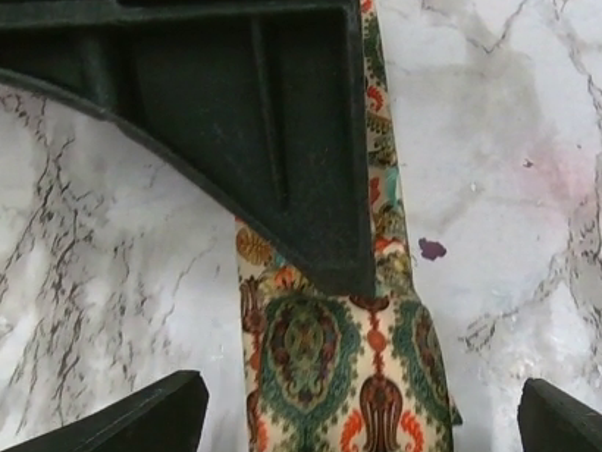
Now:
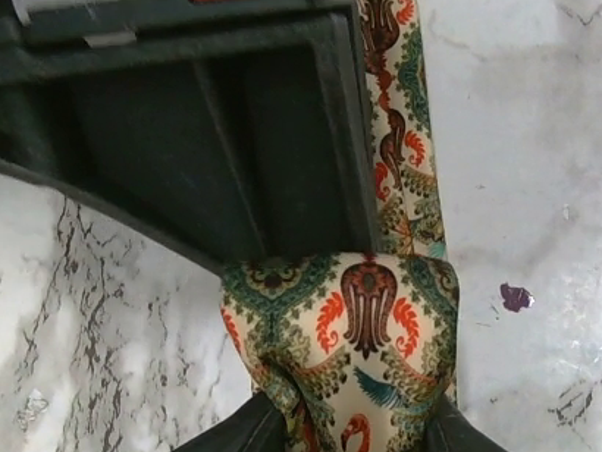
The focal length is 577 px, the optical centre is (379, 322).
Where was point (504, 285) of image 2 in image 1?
[422, 239]
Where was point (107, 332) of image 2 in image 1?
[74, 269]
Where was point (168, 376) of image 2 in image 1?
[126, 306]
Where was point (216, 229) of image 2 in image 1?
moved
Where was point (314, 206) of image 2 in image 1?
moved
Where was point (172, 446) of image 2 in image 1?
[125, 366]
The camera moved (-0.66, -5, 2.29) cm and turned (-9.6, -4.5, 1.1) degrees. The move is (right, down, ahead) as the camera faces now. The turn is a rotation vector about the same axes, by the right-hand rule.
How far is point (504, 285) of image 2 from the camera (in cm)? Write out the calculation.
In image 1: (422, 239)
Lens distortion: small
With the camera's turn undone = (422, 239) rotated by (9.6, 4.5, -1.1) degrees = (468, 134)
Shift in y = 134 - 285 = -151 px
Pixels from centre = 134 - 322 = -188 px
Depth = (focal length * move down - pixels from centre * move ahead) / shift = (577 * (-5) - (-188) * 2.29) / (-151) = (-2885 - (-430.52)) / (-151) = -2454.48 / (-151) = 16.3 cm
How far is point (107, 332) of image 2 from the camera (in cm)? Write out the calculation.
In image 1: (74, 269)
Lens distortion: small
With the camera's turn undone = (74, 269) rotated by (9.6, 4.5, -1.1) degrees = (120, 178)
Shift in y = 178 - 332 = -154 px
Pixels from centre = 178 - 322 = -144 px
Depth = (focal length * move down - pixels from centre * move ahead) / shift = (577 * (-5) - (-144) * 2.29) / (-154) = (-2885 - (-329.76)) / (-154) = -2555.24 / (-154) = 16.6 cm
